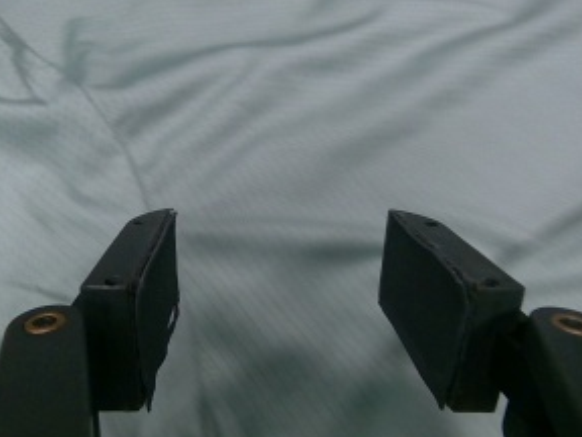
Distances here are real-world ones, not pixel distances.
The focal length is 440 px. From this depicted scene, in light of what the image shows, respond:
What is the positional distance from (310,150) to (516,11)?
10.6cm

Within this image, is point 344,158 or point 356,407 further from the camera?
point 344,158

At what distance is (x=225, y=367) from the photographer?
12.2cm

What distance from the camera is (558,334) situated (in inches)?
2.69

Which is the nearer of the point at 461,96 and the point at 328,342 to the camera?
the point at 328,342

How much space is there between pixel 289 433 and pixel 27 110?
0.140 metres

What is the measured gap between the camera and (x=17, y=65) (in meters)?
0.158

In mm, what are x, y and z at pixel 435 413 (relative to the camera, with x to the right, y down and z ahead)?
(38, 52, 120)

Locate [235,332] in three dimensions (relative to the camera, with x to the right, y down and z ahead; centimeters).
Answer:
(-1.6, 3.3, 12.6)

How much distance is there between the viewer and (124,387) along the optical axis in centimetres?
7.1

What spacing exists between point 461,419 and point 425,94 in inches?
4.28

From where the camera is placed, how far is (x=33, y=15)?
0.554 ft

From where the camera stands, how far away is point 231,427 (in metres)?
0.116

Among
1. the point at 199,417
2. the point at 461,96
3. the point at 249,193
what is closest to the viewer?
the point at 199,417

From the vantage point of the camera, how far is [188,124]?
0.153m

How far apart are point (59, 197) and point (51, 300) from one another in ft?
0.114

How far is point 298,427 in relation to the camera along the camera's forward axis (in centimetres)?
11.7

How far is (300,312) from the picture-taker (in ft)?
0.425

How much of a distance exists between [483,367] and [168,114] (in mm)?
125

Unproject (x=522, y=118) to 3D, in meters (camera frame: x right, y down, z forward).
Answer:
(0.080, -0.035, 0.162)

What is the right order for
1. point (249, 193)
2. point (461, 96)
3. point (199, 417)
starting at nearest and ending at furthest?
point (199, 417)
point (249, 193)
point (461, 96)

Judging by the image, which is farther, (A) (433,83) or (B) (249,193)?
(A) (433,83)
